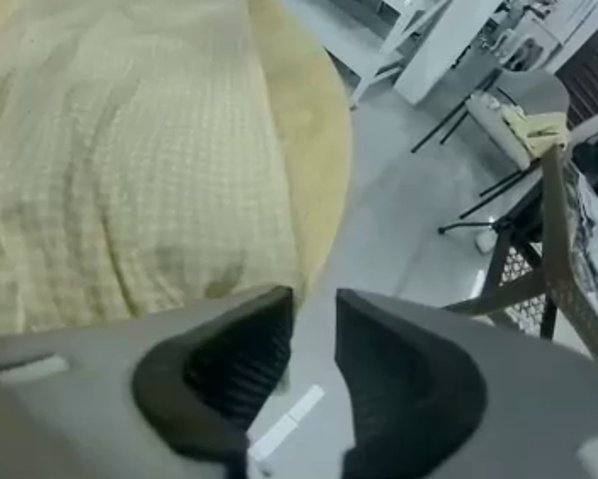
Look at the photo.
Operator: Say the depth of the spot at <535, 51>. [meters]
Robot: 1.885 m
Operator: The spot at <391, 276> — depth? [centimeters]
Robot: 108.5 cm
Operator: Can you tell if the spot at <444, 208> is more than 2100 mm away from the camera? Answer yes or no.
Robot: No
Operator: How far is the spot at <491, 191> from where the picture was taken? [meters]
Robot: 1.379 m
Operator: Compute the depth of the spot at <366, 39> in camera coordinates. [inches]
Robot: 54.7 in
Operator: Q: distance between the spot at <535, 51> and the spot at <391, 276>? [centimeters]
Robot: 363.5 cm
